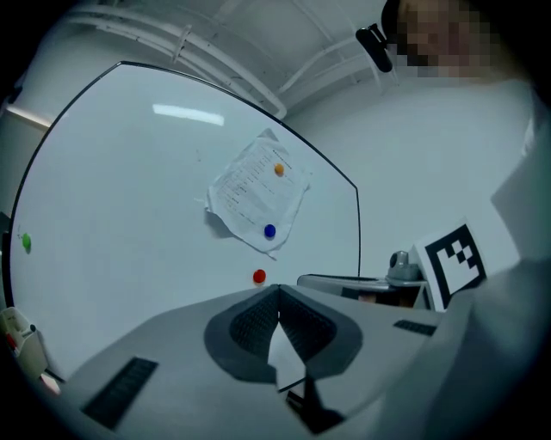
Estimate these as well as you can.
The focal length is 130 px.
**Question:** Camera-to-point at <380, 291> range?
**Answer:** approx. 8.3 centimeters

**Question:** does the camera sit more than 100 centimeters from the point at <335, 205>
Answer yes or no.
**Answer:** no

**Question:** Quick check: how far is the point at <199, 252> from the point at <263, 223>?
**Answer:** approx. 14.6 centimeters

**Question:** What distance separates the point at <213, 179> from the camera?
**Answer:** approx. 24.0 centimeters

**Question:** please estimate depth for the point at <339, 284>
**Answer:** approx. 10.8 centimeters

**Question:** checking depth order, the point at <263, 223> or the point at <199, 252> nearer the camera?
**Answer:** the point at <199, 252>

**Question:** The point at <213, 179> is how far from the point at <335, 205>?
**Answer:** approx. 43.7 centimeters

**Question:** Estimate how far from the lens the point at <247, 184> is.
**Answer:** approx. 28.0 centimeters

